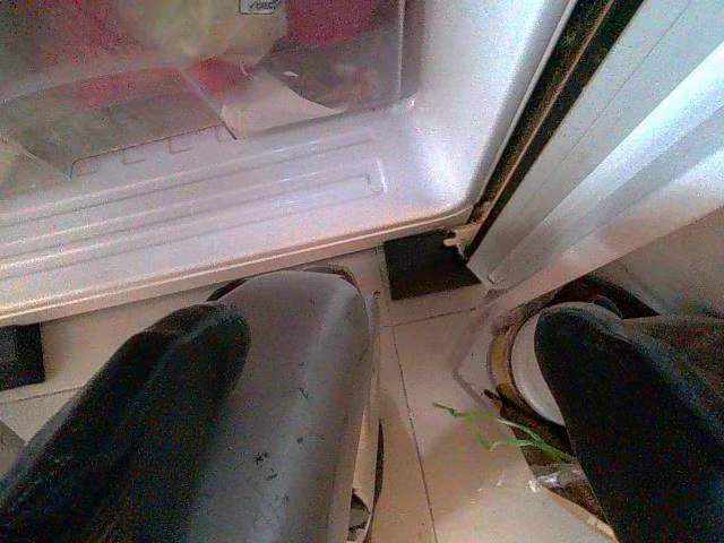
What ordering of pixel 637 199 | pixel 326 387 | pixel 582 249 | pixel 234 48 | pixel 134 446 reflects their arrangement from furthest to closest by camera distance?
pixel 234 48 > pixel 582 249 > pixel 637 199 > pixel 326 387 > pixel 134 446

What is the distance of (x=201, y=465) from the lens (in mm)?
82

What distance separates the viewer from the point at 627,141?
0.18 meters

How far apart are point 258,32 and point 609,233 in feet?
0.94

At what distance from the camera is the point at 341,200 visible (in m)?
0.43

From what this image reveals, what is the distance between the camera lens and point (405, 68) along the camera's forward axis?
38.4 cm

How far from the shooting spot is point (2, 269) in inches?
18.11

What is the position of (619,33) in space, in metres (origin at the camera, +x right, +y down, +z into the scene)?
(0.095, -0.086, 0.169)

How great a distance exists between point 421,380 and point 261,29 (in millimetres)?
357

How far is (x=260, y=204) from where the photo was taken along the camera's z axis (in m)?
0.44

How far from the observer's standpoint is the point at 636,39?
160 millimetres

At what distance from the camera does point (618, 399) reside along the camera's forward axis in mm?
75

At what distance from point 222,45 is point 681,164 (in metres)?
0.33

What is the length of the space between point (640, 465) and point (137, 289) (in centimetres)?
47.5

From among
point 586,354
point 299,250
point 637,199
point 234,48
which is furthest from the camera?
point 299,250

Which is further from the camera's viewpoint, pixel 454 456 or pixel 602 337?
pixel 454 456

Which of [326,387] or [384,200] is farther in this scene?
[384,200]

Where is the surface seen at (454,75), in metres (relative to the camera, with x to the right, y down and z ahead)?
(0.072, -0.149, 0.356)

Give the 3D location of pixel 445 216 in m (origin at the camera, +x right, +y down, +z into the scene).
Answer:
(0.078, -0.046, 0.430)

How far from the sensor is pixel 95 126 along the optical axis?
40.1 centimetres

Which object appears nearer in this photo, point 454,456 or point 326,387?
point 326,387

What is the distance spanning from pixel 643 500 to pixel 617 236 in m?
0.16

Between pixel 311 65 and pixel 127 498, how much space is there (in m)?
0.38
